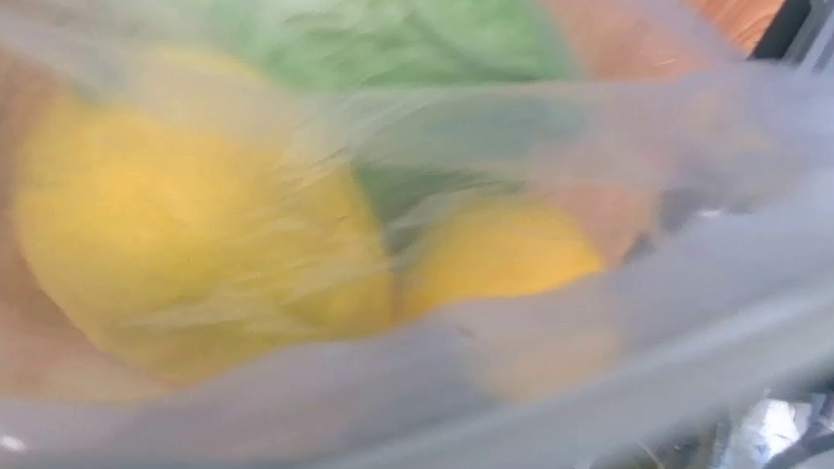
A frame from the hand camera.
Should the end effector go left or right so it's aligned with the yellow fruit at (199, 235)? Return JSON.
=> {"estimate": "left"}
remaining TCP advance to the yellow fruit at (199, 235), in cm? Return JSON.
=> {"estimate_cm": 5.2}
